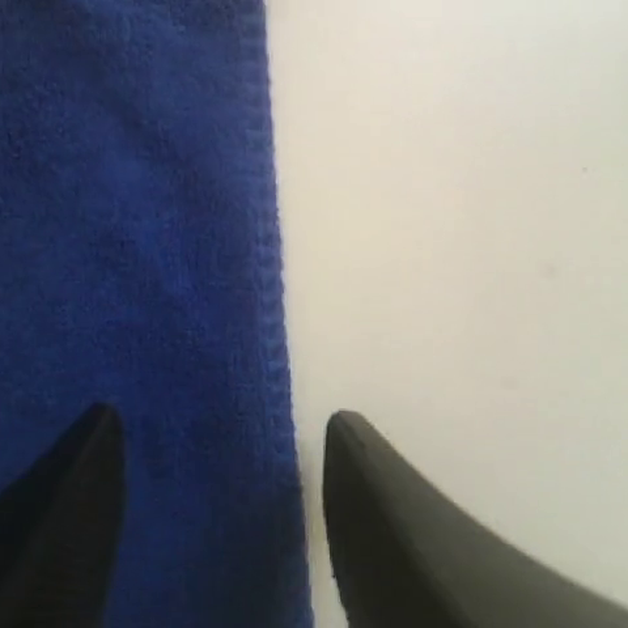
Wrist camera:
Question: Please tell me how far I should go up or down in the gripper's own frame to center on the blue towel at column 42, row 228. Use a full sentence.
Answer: Relative to where the jaws point in the wrist view, the blue towel is 3.5 centimetres up.

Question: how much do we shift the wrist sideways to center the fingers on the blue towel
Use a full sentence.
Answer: I need to move sideways to line up with the blue towel, and the move is 3.8 centimetres to the left.

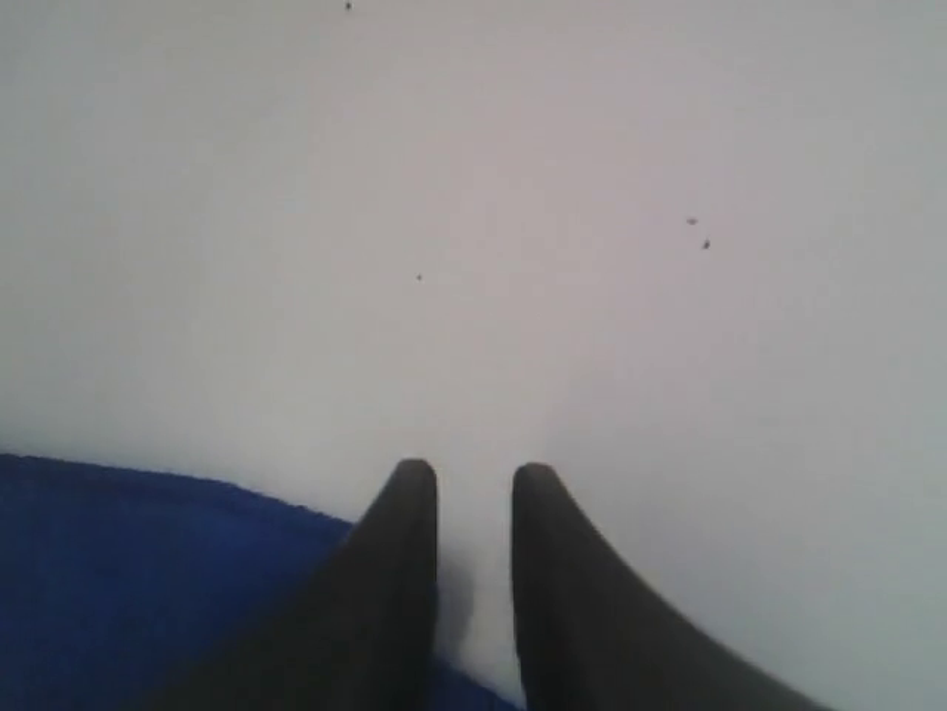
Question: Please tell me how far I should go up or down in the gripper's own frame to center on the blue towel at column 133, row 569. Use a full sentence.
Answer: Relative to where the jaws point in the wrist view, the blue towel is 2.8 centimetres down.

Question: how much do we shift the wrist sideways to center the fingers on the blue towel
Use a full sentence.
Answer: I need to move sideways to line up with the blue towel, and the move is 6.9 centimetres to the left.

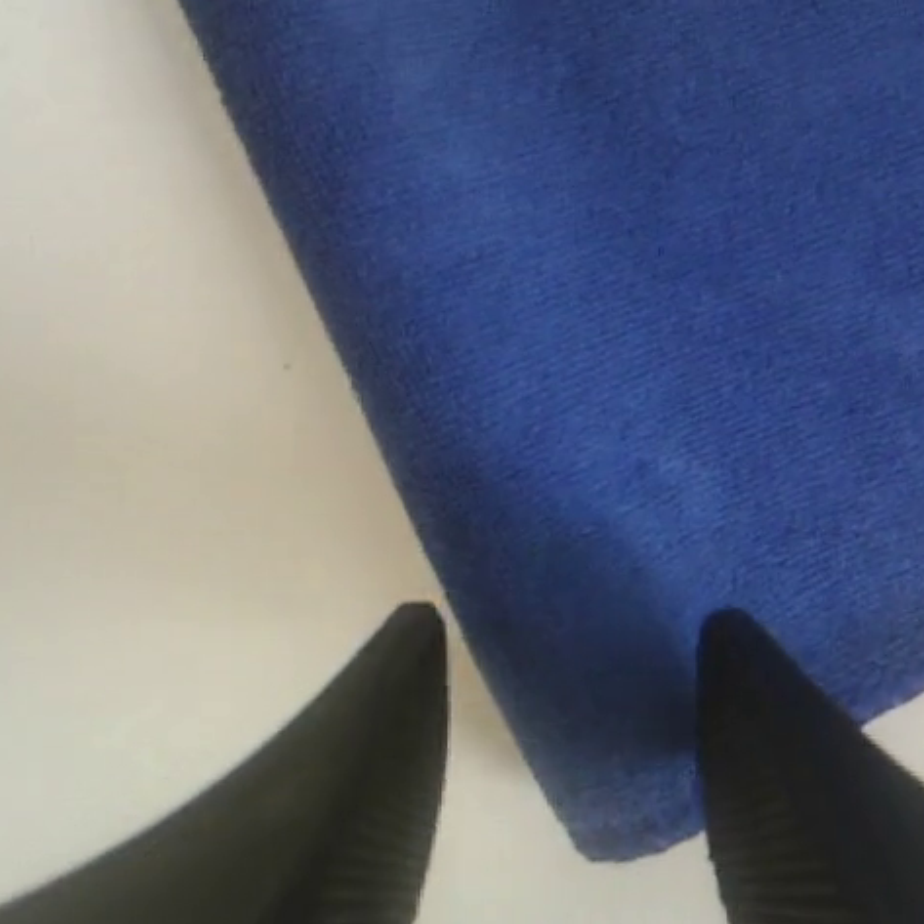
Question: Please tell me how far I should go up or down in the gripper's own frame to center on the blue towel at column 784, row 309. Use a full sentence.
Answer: Relative to where the jaws point in the wrist view, the blue towel is 4.1 centimetres up.

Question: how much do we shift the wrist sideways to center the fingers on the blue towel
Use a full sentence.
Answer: I need to move sideways to line up with the blue towel, and the move is 2.9 centimetres to the right.

